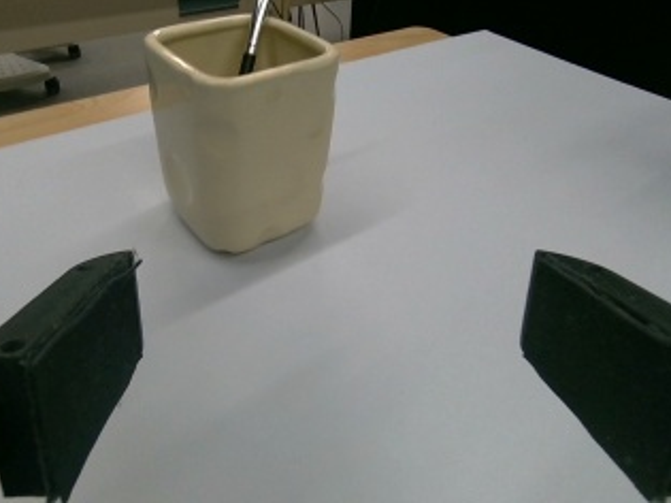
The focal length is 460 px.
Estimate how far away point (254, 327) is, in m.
0.24
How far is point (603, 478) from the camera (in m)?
0.19
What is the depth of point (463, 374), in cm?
22.1
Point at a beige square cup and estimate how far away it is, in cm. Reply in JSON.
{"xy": [243, 124], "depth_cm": 21.3}
